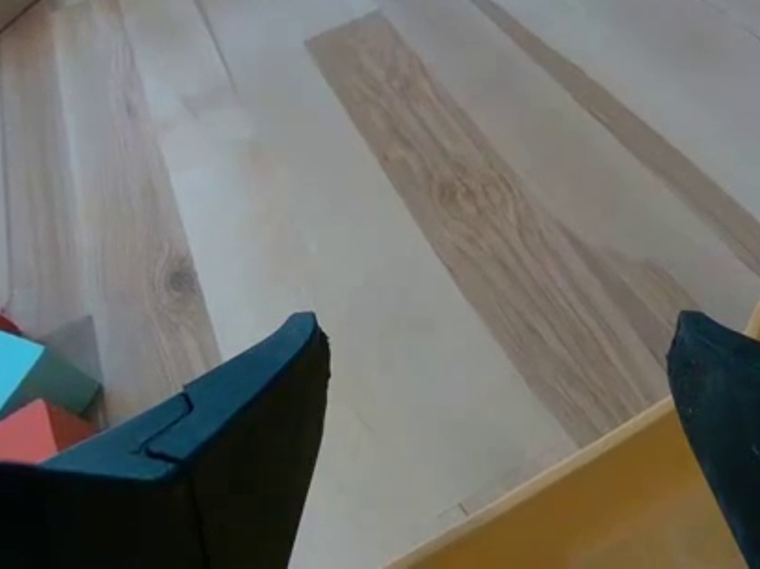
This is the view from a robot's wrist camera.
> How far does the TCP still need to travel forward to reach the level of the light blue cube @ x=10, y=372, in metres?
0.069
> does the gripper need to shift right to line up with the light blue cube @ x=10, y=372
No.
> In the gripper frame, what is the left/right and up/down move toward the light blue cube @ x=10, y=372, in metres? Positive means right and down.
(-0.150, 0.051)
